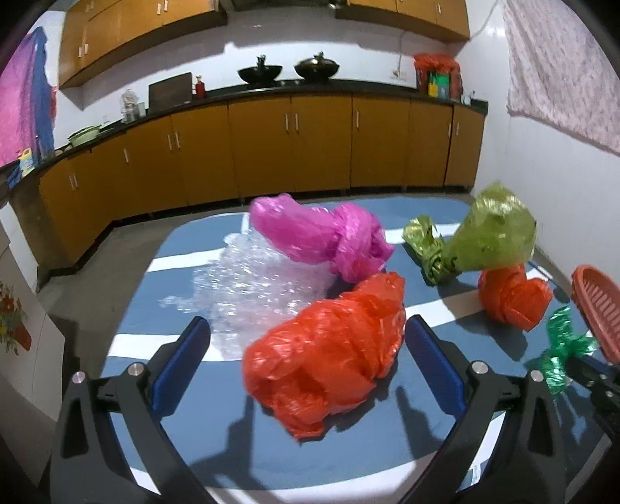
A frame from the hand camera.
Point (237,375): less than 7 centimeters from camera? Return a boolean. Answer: False
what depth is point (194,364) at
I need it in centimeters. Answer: 8.4 centimeters
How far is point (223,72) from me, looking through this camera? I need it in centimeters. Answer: 137.6 centimeters
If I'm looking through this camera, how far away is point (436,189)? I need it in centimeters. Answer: 171.7 centimeters
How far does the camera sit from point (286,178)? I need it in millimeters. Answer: 1478 millimeters
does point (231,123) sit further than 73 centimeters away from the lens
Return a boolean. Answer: True
